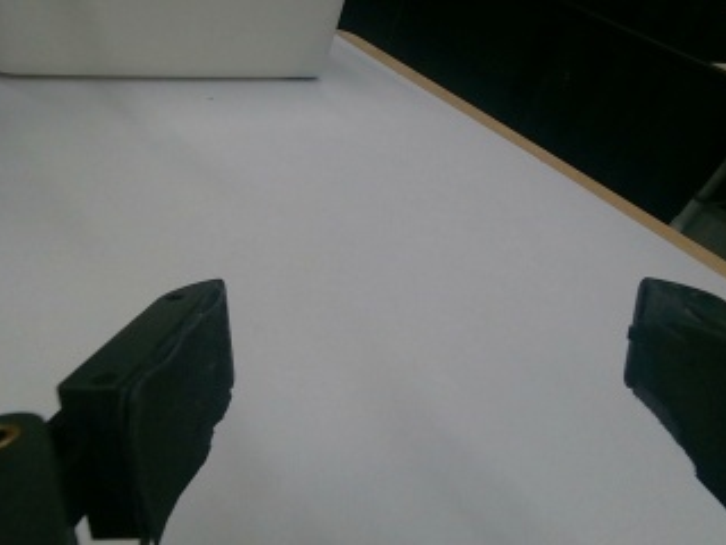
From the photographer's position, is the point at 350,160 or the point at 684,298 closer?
the point at 684,298

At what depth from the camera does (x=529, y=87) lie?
1515mm

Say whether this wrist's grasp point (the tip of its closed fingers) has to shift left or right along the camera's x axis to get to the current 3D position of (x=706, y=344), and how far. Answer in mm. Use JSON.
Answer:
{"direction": "right", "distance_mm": 40}

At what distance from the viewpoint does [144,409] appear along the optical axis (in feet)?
0.211

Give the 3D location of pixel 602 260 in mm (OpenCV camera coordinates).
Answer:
(172, -9, 347)

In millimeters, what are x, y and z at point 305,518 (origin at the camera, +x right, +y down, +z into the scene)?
(-18, 78, 157)

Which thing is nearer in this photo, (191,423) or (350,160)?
(191,423)

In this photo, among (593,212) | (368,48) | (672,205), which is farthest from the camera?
(672,205)

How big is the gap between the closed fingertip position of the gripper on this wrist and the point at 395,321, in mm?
128

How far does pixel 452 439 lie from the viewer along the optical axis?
19.4 centimetres

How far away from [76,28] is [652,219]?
20.37 inches

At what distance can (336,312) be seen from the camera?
0.233 m

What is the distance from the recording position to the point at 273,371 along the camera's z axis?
0.198m

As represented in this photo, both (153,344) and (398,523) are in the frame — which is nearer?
(153,344)

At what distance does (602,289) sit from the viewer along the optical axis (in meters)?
0.313

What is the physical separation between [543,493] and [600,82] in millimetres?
1574

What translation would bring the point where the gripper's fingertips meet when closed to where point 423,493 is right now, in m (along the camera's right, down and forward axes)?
(0.008, 0.072, 0.061)

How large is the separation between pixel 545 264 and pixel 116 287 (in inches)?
9.78

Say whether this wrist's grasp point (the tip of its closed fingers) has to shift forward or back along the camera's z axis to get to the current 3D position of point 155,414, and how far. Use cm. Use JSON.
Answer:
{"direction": "back", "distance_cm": 4.5}

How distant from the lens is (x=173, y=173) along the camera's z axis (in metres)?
0.287

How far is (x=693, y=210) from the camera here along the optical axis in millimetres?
1486

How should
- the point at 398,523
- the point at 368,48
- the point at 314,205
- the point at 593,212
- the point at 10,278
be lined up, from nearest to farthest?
the point at 398,523
the point at 10,278
the point at 314,205
the point at 593,212
the point at 368,48

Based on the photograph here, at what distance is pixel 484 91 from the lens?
5.117 feet

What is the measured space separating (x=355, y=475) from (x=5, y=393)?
118mm

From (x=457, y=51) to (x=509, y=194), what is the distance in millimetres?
1290

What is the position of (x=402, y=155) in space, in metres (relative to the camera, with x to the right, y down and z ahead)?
(0.032, -0.093, 0.390)

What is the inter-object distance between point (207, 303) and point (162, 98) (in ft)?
1.035
